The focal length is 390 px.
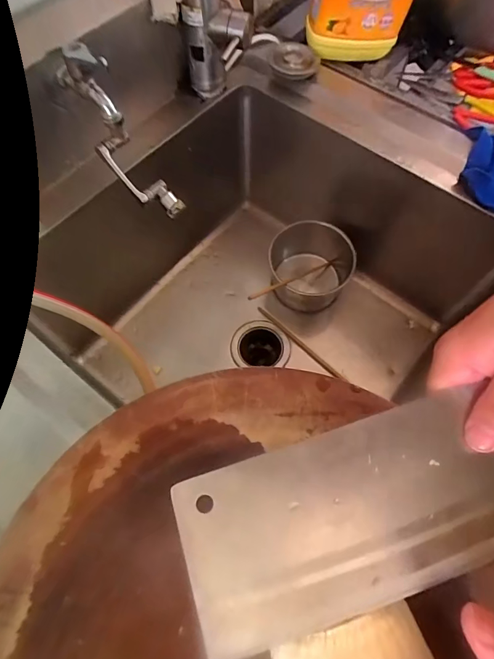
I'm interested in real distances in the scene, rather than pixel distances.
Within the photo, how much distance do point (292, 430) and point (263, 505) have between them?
110 mm

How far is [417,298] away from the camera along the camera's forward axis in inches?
29.81

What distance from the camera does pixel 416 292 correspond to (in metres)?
0.75

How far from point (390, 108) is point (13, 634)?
76.5 centimetres

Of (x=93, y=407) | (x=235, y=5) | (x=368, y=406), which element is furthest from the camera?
(x=235, y=5)

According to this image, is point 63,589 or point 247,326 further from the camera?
point 247,326

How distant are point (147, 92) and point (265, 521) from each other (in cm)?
60.6

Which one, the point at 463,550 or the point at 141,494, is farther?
the point at 141,494

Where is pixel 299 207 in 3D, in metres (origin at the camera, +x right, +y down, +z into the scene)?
(0.108, -0.253, 0.814)

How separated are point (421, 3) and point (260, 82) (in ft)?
1.04

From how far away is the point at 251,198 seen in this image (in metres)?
0.86

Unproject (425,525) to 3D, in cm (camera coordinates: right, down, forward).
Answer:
(10.2, 11.2, 22.4)

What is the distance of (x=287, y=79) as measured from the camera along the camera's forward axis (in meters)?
0.64

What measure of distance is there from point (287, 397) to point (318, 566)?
0.485ft

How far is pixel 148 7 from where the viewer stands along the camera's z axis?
1.676 ft

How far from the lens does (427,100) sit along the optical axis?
2.083ft

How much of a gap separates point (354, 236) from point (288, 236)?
129mm

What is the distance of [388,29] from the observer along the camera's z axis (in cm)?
64.0

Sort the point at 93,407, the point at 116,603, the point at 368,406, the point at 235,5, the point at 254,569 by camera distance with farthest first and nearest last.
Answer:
the point at 235,5
the point at 93,407
the point at 368,406
the point at 116,603
the point at 254,569

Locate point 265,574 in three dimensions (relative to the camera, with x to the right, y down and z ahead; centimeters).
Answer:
(1.0, 13.5, 21.5)

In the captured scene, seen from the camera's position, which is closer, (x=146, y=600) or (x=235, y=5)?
(x=146, y=600)

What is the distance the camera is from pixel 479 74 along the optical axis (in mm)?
652

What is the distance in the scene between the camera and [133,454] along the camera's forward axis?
32.7 centimetres
